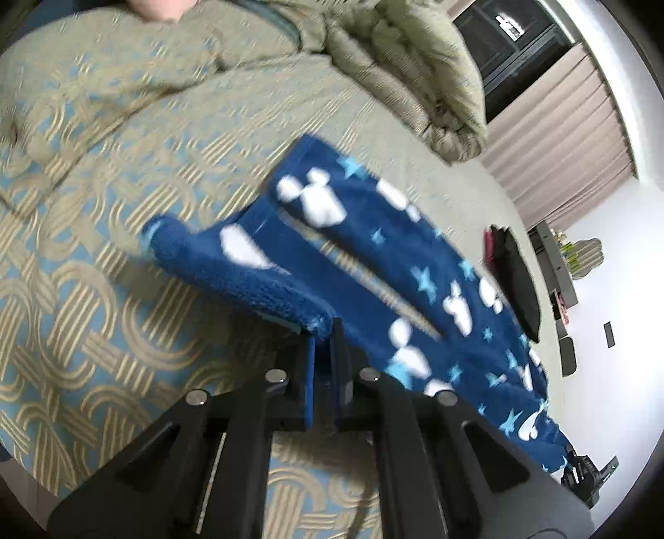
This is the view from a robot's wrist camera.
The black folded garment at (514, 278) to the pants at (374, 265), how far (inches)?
About 18.0 inches.
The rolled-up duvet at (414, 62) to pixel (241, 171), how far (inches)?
About 28.2 inches.
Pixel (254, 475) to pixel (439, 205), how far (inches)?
About 22.8 inches.
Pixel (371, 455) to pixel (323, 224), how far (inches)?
About 9.3 inches.
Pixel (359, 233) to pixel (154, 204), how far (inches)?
About 8.7 inches.
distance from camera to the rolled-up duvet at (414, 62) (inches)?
About 22.1 inches.
